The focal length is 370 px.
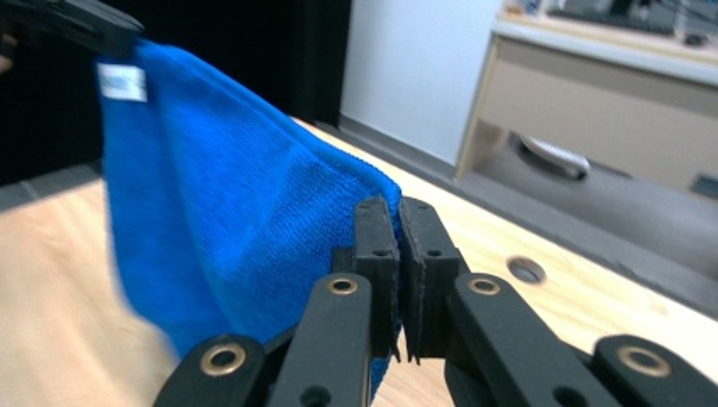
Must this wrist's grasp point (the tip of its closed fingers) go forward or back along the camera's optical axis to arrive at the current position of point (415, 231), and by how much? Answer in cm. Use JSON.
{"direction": "back", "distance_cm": 2.6}

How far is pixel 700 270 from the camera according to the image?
141.6 cm

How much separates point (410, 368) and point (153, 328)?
25.9 cm

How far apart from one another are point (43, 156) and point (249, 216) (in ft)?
5.458

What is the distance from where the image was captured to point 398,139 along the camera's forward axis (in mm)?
1910

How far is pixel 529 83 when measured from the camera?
4.660ft

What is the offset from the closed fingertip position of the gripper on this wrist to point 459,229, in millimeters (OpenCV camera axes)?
(140, 33, 428)

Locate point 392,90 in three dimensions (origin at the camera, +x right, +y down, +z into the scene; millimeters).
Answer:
(165, -549, 1800)

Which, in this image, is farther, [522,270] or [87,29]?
[522,270]

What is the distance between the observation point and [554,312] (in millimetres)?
431

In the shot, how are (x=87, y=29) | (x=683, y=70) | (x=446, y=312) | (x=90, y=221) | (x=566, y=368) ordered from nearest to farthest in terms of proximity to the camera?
(x=566, y=368)
(x=446, y=312)
(x=87, y=29)
(x=90, y=221)
(x=683, y=70)

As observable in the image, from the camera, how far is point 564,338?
1.324 ft

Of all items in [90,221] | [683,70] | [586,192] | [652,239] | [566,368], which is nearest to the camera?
[566,368]

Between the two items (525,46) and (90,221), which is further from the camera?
(525,46)

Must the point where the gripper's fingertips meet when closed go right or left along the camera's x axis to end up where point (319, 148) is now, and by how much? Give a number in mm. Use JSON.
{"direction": "left", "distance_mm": 23}

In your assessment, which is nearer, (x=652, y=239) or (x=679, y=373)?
(x=679, y=373)

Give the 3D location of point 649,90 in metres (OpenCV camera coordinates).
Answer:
(0.948, -0.365, 1.188)

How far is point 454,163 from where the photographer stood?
5.790ft

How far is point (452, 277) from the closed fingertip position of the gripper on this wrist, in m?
0.040

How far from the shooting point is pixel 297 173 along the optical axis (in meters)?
0.136

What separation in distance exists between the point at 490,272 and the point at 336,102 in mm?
1520

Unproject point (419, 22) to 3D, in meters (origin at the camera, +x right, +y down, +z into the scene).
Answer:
(0.260, -0.768, 1.563)

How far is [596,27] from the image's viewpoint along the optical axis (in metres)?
1.301

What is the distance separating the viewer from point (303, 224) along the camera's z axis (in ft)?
0.432

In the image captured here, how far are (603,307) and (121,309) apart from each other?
0.549m

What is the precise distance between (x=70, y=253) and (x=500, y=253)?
0.543 metres

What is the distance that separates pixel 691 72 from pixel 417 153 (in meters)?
1.043
